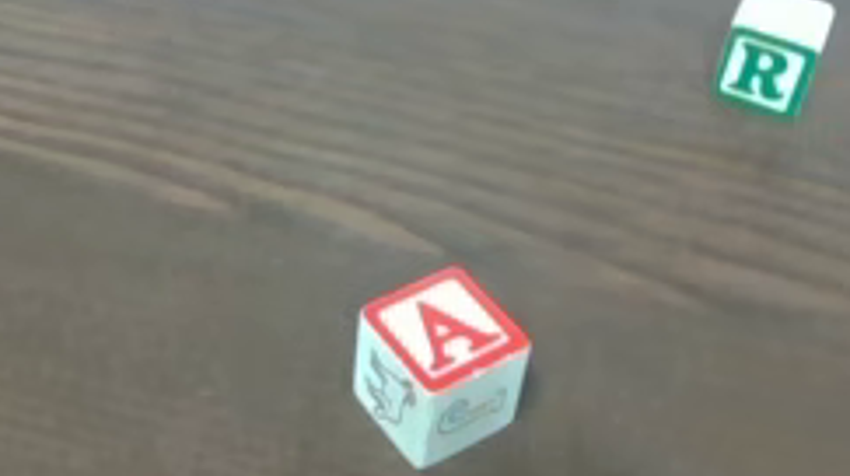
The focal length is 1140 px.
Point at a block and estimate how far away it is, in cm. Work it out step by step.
Position in the image: (445, 344)
Edges: (399, 289), (481, 436)
Apparent size = sqrt((481 - 399)^2 + (436 - 289)^2) = 168 px
Real size ≈ 4.0 cm
Depth = focal length * real size / apparent size = 1140 * 4.0 / 168 = 27.1 cm
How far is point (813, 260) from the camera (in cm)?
33.7
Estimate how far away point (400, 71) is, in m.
0.388
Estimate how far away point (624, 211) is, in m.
0.345
